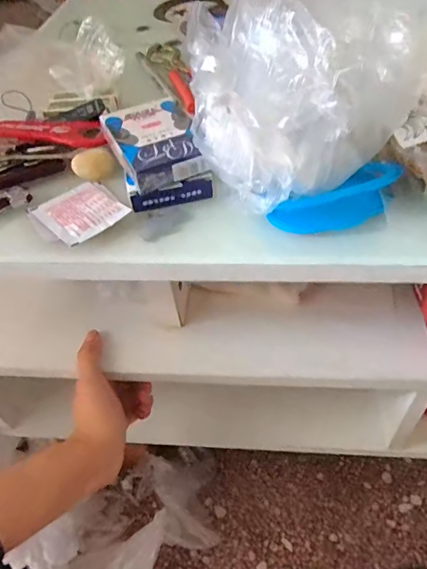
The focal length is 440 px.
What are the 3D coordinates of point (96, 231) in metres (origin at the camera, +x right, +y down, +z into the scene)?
(-0.079, -0.035, 0.295)

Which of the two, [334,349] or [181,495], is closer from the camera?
[334,349]

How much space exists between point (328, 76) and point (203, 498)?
1.959 feet

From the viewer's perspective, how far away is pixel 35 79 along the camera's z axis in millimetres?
491

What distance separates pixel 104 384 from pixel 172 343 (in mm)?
74

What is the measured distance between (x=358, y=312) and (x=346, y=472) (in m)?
0.360

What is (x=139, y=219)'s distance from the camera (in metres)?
0.306

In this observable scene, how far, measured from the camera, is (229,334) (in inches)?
16.76

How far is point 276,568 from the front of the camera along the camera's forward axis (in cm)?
58.6

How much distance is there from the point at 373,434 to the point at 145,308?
28.5 centimetres

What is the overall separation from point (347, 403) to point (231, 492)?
0.259m

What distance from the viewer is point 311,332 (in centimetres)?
41.9

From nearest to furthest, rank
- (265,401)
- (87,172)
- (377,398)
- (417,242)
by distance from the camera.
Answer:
1. (417,242)
2. (87,172)
3. (377,398)
4. (265,401)

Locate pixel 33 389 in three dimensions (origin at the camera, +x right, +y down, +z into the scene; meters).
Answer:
(-0.222, 0.130, 0.541)

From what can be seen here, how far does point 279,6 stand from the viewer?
220 millimetres

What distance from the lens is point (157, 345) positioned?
42.0 cm

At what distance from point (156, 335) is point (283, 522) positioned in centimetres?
38.1

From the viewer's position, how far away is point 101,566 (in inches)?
21.65

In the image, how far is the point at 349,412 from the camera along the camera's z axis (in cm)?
49.6

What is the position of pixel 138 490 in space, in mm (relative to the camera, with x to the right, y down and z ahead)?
(-113, 310, 657)

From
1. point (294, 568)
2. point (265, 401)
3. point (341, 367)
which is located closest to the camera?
point (341, 367)

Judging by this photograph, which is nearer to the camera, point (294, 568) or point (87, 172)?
point (87, 172)

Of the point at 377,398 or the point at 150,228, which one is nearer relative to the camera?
the point at 150,228
